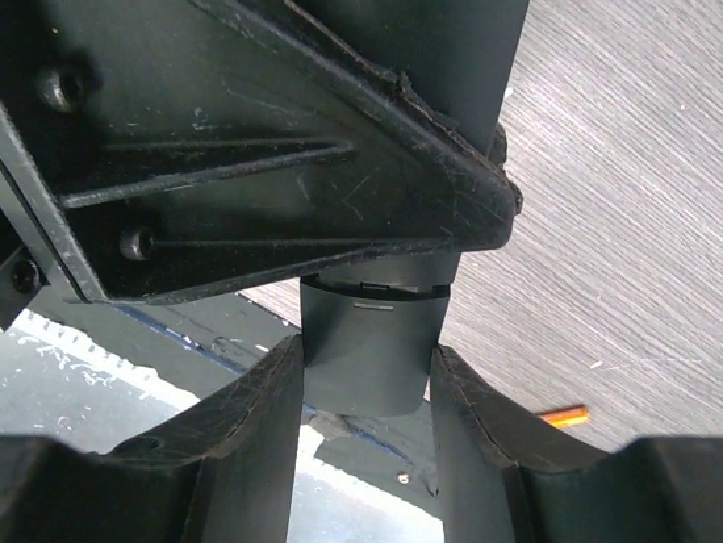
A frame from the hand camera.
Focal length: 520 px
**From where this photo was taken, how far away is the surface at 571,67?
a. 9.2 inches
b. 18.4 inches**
a.

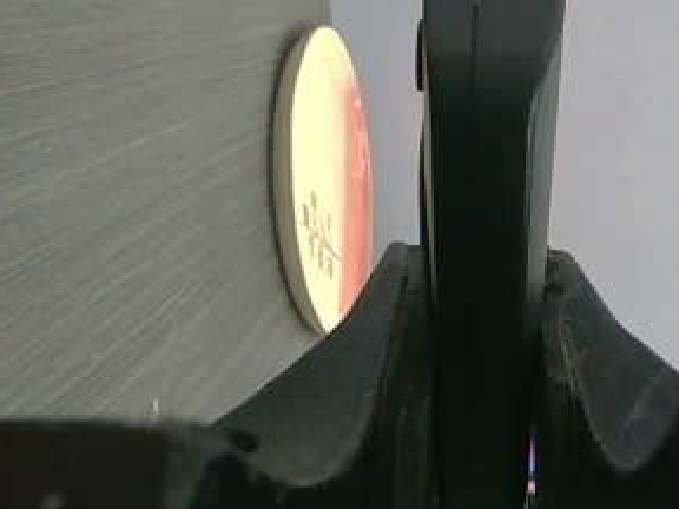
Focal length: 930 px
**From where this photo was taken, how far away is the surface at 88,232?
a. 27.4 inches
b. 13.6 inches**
b.

